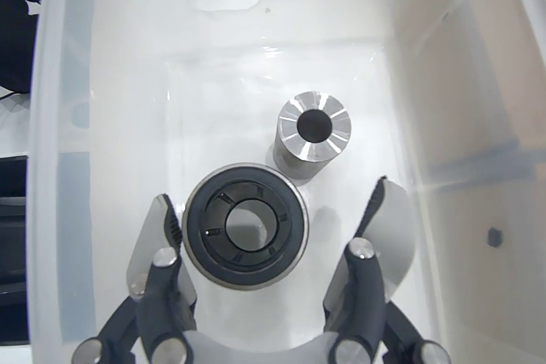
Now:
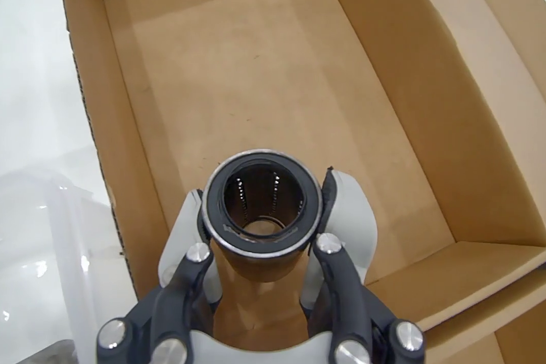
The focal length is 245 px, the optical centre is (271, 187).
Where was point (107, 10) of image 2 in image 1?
out of view
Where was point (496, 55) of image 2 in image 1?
out of view
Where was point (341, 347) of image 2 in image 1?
on the gripper
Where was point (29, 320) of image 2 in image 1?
[266, 106]
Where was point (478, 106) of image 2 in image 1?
out of view
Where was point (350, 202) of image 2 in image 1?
moved
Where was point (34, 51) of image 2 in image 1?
out of view
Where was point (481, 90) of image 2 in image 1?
out of view
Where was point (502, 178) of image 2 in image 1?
out of view
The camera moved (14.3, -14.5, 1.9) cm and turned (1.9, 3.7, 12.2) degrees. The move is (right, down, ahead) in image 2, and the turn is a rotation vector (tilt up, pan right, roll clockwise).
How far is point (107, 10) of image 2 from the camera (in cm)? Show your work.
In image 1: out of view, so can't triangulate
Estimated depth: about 20.4 cm
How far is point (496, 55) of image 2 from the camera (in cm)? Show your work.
In image 1: out of view, so can't triangulate
Estimated depth: about 20.3 cm
